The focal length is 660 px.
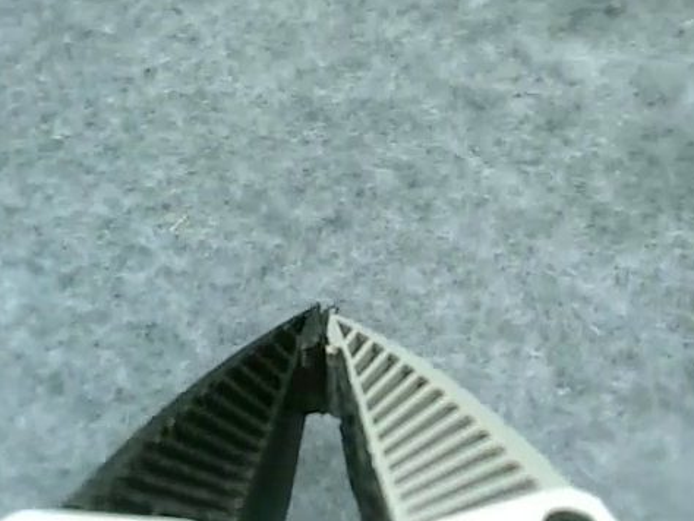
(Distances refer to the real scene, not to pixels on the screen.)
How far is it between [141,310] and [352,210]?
0.163ft

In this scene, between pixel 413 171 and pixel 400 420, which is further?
pixel 413 171

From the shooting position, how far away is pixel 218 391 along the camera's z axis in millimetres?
106

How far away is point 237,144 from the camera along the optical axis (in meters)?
0.144

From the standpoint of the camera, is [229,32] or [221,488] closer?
[221,488]

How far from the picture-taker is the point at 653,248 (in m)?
0.135

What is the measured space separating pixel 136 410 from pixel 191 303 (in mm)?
25

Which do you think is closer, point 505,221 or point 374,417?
point 374,417

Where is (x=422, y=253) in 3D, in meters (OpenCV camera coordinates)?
(0.016, -0.001, 0.139)

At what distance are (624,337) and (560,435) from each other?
2.4 centimetres

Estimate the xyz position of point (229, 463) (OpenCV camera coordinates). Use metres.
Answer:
(-0.016, 0.027, 0.092)

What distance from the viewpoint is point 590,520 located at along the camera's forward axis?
7.6 centimetres

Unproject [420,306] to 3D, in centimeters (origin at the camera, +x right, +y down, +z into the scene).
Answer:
(1.5, 1.0, 13.8)

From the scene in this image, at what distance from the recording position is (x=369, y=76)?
14.2cm

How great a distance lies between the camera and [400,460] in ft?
0.300

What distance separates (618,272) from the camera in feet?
0.444

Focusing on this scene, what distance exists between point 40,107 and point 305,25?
0.062 m

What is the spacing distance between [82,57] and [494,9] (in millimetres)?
92

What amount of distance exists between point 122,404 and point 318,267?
50 mm

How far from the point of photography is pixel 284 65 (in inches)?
5.67

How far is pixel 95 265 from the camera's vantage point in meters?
0.144
